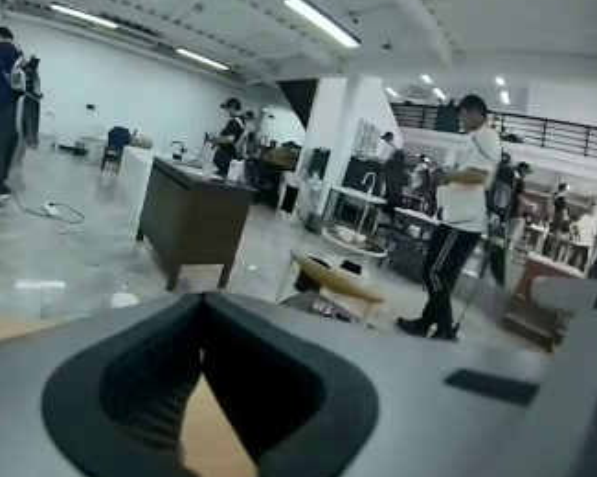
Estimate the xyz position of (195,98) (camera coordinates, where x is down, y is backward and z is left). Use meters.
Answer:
(-2.423, -4.118, 1.696)

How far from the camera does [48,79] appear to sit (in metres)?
2.797

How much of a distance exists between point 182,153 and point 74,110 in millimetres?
2309

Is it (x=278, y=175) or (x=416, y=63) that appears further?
(x=278, y=175)

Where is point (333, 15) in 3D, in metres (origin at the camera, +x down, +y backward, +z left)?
(-2.632, -2.780, -0.627)

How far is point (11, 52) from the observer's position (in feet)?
3.408

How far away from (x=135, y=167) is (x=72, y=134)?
2.097 metres

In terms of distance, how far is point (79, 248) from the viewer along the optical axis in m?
1.580

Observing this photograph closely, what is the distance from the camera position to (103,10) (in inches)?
96.94

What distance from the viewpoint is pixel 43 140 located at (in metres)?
3.188

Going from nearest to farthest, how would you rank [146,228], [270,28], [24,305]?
[24,305], [146,228], [270,28]

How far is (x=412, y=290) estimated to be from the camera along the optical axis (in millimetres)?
3275

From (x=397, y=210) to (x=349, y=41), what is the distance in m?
2.134

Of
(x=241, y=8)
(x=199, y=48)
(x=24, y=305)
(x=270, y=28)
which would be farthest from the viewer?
(x=199, y=48)

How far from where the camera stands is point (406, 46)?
10.631ft

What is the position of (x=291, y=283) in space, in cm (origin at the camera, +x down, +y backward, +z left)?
(39.5, -254.7, 5.8)

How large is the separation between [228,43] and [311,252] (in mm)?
3740

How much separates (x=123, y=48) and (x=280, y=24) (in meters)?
2.737

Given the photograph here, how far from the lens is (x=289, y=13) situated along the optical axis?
2.868m

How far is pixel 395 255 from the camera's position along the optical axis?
13.494 ft

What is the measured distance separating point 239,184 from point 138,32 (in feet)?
12.835

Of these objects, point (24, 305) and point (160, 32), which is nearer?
point (24, 305)

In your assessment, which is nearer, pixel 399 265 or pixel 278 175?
pixel 399 265
